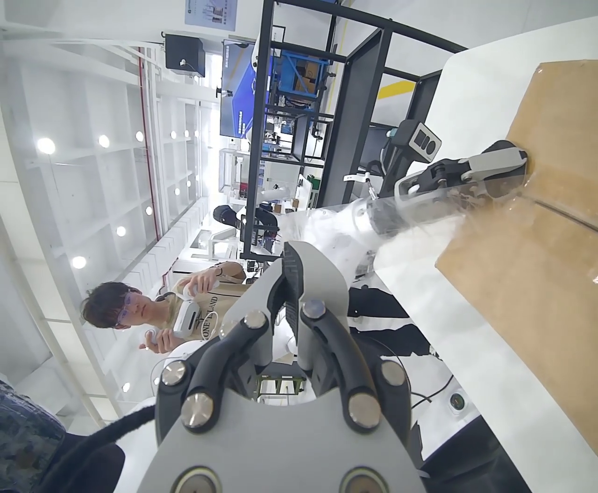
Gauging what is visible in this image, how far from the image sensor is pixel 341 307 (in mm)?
89

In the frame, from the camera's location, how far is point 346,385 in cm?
6.0

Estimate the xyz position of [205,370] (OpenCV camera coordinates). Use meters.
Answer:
(-0.025, 0.036, 0.066)

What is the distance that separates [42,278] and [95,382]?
1675mm

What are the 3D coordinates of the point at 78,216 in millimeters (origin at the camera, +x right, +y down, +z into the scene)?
(-2804, -435, 2850)

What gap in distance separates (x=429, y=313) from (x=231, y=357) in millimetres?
537

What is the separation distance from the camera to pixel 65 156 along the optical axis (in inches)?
100.38

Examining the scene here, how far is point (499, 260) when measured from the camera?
21.1 centimetres

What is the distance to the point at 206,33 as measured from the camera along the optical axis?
275.5 cm

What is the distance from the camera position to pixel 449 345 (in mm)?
430

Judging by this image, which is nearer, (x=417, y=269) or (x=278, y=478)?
(x=278, y=478)

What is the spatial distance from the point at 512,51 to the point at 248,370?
61.1cm

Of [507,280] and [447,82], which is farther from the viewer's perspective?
[447,82]

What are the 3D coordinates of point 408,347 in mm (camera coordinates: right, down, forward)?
(516, 436, 973)

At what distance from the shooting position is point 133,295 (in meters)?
0.848

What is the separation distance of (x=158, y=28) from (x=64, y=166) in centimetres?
212.7

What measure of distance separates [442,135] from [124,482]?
2.756 feet

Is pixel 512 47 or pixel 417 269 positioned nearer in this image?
pixel 512 47

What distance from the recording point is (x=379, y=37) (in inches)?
23.42

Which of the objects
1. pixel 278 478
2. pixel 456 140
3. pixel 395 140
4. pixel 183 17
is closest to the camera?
pixel 278 478

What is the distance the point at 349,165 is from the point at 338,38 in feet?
10.932

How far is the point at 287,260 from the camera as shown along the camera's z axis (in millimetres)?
113

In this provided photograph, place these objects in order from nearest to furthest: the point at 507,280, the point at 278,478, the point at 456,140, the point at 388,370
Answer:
1. the point at 278,478
2. the point at 388,370
3. the point at 507,280
4. the point at 456,140
